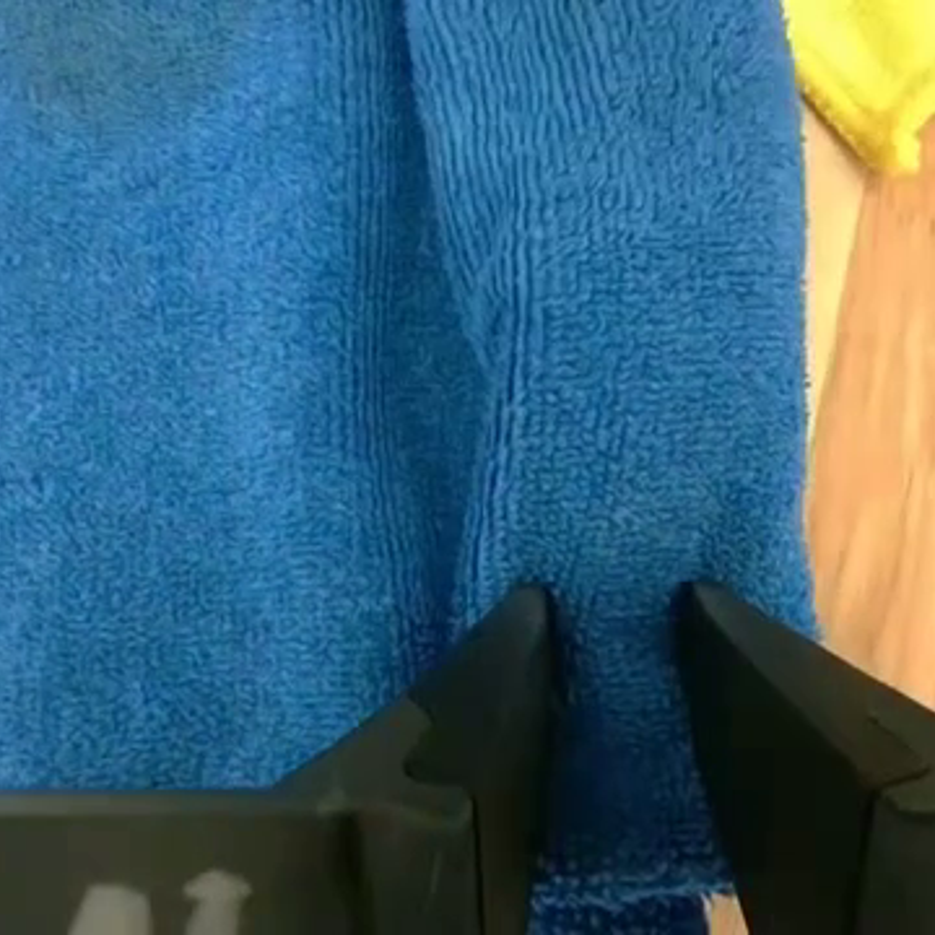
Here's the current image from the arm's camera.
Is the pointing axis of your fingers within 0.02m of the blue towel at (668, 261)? No.
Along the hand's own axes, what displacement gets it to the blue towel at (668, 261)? 0.008m right, 0.044m up, 0.016m forward.
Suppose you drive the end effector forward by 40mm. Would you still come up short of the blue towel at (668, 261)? No.
